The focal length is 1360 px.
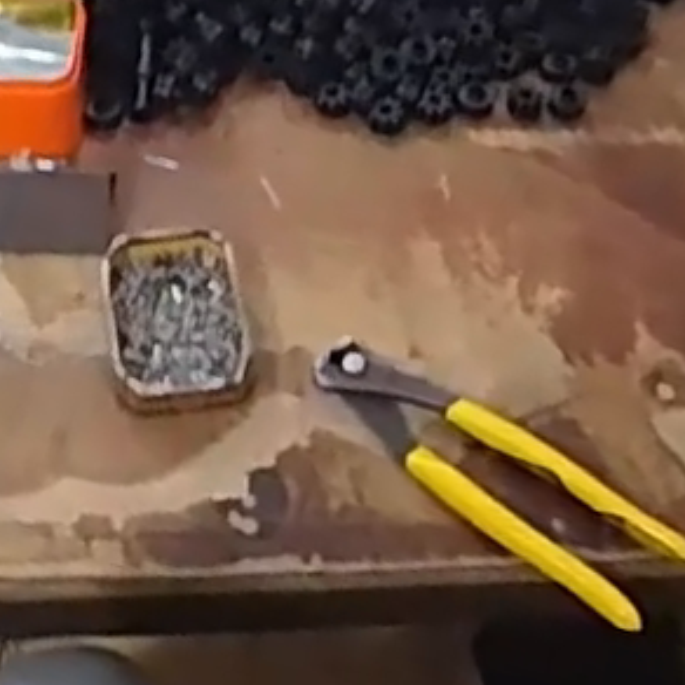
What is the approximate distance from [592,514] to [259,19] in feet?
1.011

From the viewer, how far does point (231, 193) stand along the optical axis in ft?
2.170

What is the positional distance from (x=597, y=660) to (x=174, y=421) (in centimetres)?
75.9

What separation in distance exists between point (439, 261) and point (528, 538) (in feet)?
0.496

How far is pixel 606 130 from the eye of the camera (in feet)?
2.311

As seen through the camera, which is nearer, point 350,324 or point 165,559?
point 165,559

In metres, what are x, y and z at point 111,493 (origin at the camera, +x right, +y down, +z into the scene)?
(-0.094, 0.061, 0.550)

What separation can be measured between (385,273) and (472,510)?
130 millimetres

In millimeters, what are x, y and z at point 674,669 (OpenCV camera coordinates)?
(274, 271, 1180)

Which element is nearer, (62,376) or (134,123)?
(62,376)

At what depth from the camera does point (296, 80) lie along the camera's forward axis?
2.285 feet

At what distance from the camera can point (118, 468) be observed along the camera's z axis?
560 millimetres

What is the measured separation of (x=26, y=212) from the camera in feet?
2.061

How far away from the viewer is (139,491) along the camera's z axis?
553 mm

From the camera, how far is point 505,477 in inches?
22.51

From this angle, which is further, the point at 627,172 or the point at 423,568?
the point at 627,172

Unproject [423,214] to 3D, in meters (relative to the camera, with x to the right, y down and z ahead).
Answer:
(0.039, -0.062, 0.658)

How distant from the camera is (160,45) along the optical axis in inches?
27.15

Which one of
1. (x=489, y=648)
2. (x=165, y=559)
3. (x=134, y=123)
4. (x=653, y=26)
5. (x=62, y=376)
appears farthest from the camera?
(x=489, y=648)

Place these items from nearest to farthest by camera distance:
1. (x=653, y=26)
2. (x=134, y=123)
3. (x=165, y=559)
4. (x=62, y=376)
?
1. (x=165, y=559)
2. (x=62, y=376)
3. (x=134, y=123)
4. (x=653, y=26)

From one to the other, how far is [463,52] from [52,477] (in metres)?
0.315

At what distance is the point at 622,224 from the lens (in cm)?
66.4

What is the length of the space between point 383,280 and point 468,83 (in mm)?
134
